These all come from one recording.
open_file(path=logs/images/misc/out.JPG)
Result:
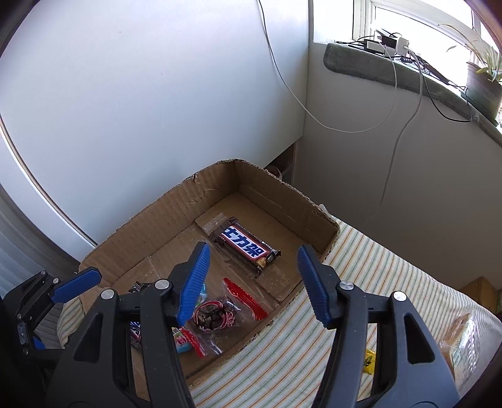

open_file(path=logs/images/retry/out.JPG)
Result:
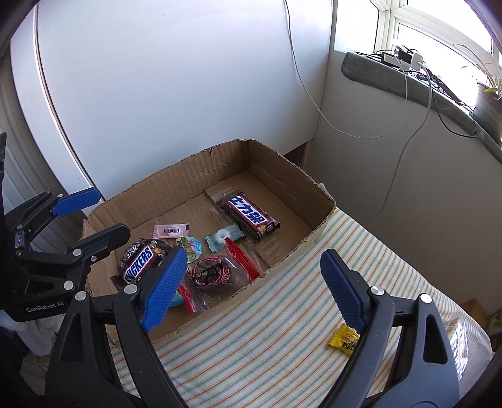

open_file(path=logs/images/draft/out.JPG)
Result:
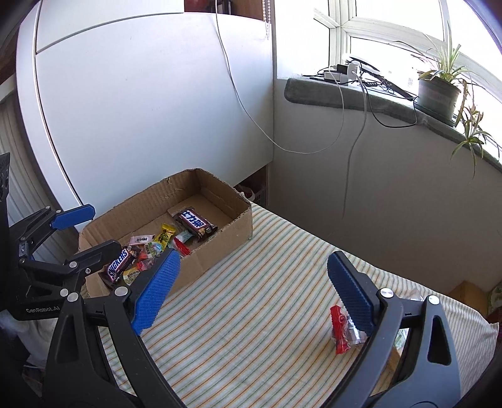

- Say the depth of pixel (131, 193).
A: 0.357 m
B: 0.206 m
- A
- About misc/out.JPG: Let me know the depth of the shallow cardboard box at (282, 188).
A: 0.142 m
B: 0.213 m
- B
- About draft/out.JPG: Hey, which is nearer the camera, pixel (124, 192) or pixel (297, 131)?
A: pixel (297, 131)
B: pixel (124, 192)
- B
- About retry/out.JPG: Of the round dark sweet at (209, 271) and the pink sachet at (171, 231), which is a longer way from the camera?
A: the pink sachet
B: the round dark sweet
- A
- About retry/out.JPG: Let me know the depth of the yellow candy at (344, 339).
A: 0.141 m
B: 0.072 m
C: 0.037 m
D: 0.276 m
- A
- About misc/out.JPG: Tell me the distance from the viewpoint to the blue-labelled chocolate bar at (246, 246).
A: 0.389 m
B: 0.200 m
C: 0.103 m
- B
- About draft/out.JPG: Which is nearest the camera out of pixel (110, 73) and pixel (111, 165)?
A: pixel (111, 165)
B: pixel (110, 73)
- B
